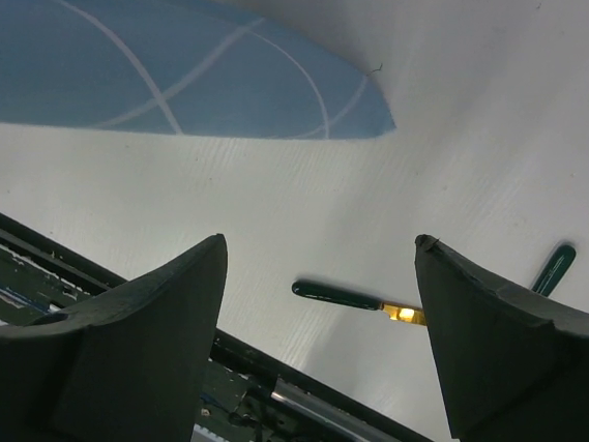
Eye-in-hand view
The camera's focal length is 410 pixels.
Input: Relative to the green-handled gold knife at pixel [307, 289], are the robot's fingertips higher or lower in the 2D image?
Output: Higher.
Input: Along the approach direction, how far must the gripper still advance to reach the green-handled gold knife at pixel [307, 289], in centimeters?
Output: 8.9 centimeters.
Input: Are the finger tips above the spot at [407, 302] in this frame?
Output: Yes.
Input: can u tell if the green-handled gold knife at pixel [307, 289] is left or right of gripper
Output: Left.
